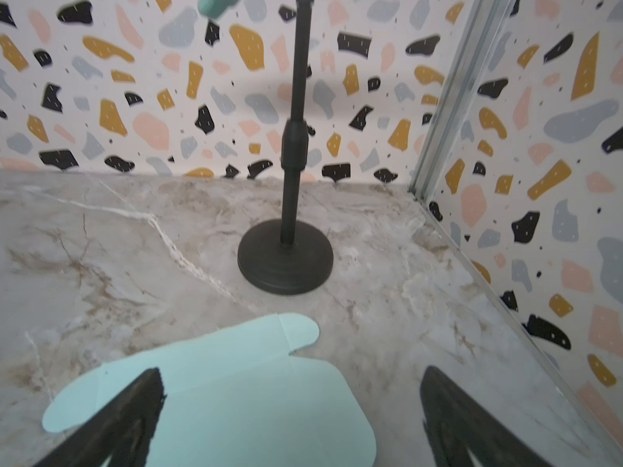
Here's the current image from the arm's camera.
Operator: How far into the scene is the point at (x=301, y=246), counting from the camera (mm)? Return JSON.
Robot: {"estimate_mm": 308}
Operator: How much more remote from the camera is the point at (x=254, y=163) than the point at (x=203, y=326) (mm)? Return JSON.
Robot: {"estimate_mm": 251}
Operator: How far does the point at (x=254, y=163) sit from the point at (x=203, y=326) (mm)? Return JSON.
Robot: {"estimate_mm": 322}
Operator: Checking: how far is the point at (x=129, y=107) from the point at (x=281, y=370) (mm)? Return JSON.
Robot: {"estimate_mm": 443}
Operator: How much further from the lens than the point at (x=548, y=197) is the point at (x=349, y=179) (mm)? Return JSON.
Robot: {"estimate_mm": 197}
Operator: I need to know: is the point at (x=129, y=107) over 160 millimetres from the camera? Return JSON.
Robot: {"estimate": true}
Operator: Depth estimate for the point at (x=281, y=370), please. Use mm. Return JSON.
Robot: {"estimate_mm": 216}
